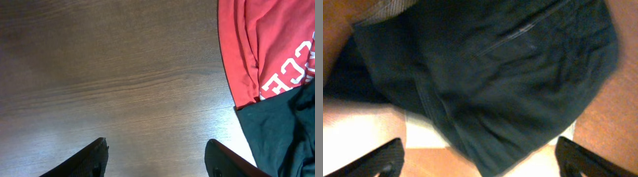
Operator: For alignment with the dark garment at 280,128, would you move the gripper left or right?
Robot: right
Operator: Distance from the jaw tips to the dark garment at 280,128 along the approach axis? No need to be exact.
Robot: 183 millimetres
